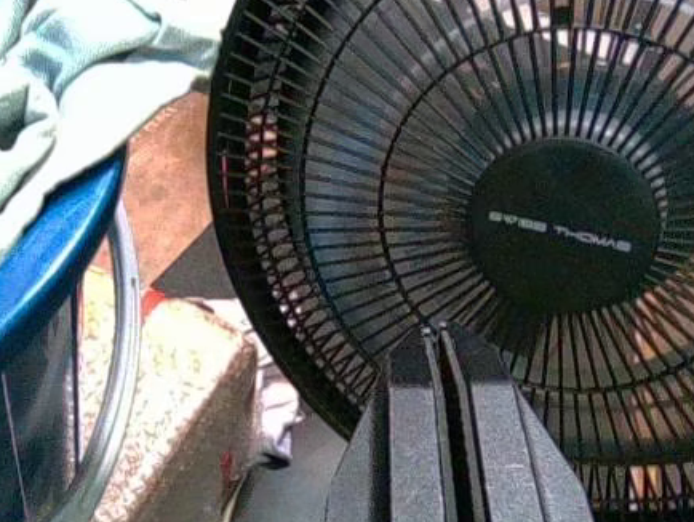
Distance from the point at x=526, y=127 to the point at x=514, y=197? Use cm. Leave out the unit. 3.0
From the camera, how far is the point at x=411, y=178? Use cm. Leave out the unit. 29.2
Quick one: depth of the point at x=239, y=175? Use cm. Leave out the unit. 32.2
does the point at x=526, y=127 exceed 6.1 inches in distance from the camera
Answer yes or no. yes
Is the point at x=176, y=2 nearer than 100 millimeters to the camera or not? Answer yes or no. no
